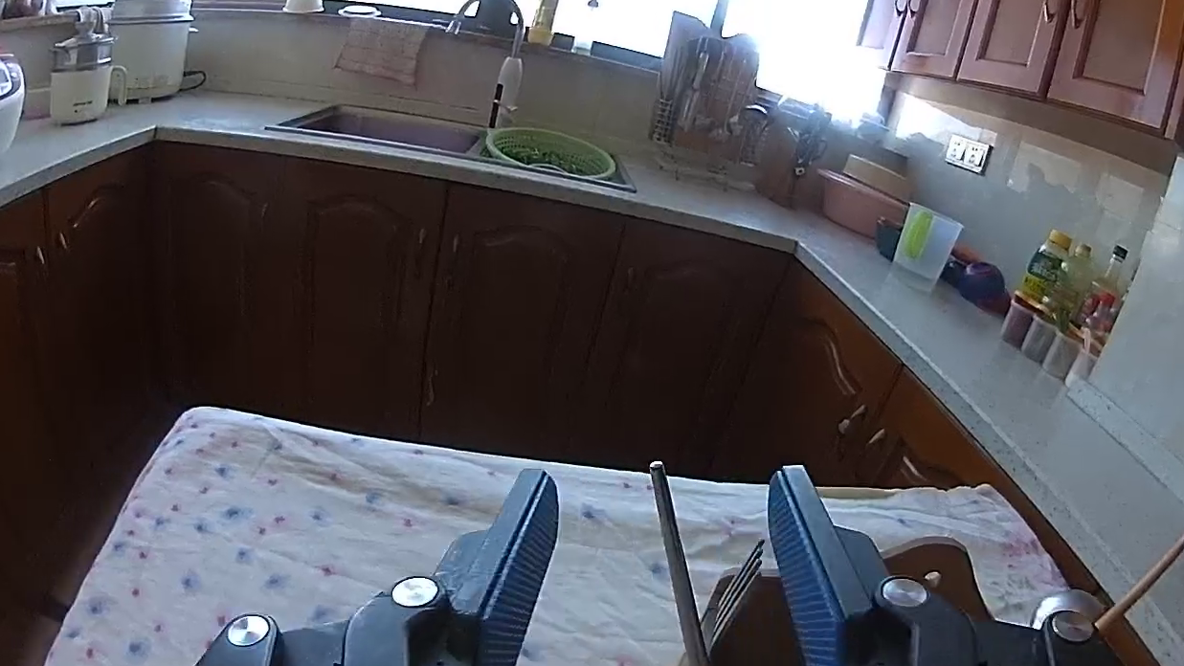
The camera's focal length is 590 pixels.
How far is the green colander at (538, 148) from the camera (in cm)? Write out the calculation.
True size ≈ 30.0 cm
Opposite edges: (487, 138), (615, 164)
Apparent size = √((615 - 487)² + (164 - 138)²) = 131 px
Depth = focal length × true size / apparent size = 590 × 30.0 / 131 = 135.1 cm
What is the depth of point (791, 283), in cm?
119.9
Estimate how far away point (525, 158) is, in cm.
122.9
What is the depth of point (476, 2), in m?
1.42
